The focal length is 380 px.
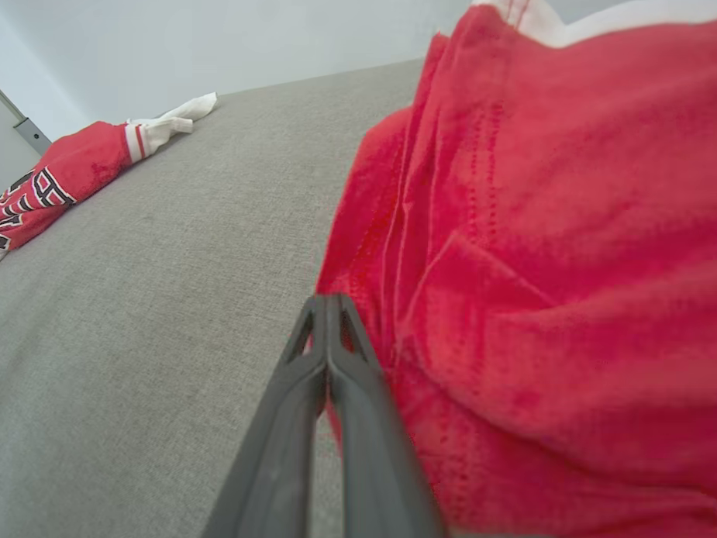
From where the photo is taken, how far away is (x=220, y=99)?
0.455 m

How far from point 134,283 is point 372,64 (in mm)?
487

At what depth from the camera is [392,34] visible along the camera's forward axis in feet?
1.755

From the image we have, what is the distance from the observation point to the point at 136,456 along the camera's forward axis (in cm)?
15.4

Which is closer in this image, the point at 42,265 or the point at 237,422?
the point at 237,422

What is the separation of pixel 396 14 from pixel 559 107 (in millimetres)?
490

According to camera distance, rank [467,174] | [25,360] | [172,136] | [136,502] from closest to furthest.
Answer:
[467,174], [136,502], [25,360], [172,136]

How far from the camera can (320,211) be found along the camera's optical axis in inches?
8.35

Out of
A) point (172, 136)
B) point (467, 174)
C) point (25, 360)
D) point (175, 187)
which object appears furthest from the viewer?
point (172, 136)

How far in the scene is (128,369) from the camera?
18.8 centimetres

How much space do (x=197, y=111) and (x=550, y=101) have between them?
402 millimetres

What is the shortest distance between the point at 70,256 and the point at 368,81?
286 millimetres

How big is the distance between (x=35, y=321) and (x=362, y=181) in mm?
274

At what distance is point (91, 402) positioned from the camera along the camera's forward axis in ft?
0.604

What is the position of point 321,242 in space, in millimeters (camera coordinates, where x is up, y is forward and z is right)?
(14, 195, -19)

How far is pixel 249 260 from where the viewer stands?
20.6 cm

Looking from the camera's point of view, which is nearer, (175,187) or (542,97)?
(542,97)

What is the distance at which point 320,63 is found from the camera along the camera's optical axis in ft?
2.013

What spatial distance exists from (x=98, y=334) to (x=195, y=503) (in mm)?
136

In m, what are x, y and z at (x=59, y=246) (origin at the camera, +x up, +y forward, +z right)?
(0.020, 0.320, -0.263)

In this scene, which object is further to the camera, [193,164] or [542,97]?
[193,164]

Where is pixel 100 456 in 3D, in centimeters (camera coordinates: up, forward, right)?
(-8.6, 16.1, -11.8)

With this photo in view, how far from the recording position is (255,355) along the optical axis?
0.538 ft
